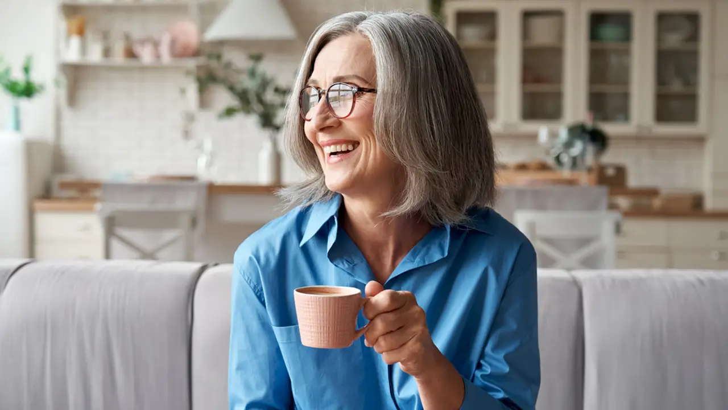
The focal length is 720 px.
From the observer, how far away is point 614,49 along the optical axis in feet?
17.0

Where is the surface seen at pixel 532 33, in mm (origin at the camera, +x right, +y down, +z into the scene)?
(1216, -1236, 5211)

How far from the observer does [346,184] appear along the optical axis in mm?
975

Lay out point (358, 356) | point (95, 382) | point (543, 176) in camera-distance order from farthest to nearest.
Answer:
point (543, 176) > point (95, 382) > point (358, 356)

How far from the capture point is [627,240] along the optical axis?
466 cm

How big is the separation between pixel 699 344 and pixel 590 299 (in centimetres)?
20

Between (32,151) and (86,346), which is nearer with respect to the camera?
(86,346)

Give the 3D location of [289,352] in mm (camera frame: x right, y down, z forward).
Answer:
(-106, 207, 1020)

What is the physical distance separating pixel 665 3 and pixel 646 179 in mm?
1254

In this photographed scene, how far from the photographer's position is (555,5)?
16.9 ft

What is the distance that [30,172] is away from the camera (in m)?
5.03

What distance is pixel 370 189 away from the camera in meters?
1.01

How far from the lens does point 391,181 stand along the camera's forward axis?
103 centimetres

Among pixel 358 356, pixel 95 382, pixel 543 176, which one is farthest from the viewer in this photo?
pixel 543 176

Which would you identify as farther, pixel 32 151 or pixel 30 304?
pixel 32 151

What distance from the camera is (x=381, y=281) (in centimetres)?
108

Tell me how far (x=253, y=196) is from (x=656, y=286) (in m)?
2.34

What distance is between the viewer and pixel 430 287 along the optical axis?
103cm

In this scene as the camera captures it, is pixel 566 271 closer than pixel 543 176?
Yes

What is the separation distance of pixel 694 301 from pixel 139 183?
8.35ft

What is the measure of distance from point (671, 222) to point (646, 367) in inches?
144

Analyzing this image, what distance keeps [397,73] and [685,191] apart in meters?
4.92

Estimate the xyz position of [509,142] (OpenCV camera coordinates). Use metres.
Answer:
(1.09, -0.47, 5.42)
